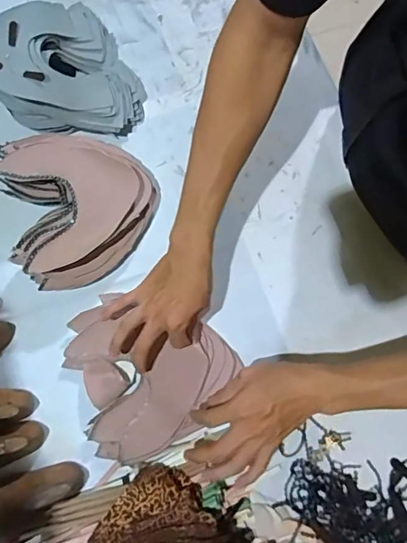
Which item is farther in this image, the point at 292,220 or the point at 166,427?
the point at 292,220

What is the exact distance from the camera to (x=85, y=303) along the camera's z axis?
2.007 ft

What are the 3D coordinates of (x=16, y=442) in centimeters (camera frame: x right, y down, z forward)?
(-22.0, 20.0, 53.4)

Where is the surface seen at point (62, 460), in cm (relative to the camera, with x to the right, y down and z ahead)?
(-17.8, 23.7, 57.8)

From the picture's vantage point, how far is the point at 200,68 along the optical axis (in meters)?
0.68

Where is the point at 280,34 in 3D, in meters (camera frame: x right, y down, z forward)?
(0.067, -0.206, 0.384)

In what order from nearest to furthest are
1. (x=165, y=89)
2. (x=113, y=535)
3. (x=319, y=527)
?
(x=113, y=535) → (x=319, y=527) → (x=165, y=89)

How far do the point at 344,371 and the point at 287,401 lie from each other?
0.215 ft

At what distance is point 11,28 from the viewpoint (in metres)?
0.54

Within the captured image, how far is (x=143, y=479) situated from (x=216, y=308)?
0.732ft

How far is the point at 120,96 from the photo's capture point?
62.1 cm

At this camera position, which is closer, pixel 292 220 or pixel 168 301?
pixel 168 301

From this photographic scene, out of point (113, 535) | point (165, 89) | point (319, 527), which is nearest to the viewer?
point (113, 535)

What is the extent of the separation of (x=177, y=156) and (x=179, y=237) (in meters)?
0.19

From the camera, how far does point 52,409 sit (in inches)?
23.28

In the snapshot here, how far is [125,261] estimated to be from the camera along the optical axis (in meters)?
0.62

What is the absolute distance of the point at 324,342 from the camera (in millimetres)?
609

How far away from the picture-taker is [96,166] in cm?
56.9

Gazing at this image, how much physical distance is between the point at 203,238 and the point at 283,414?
200 mm

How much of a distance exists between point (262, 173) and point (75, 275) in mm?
299

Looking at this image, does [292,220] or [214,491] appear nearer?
[214,491]

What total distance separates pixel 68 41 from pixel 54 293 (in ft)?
1.16

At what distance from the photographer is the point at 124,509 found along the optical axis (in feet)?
1.71
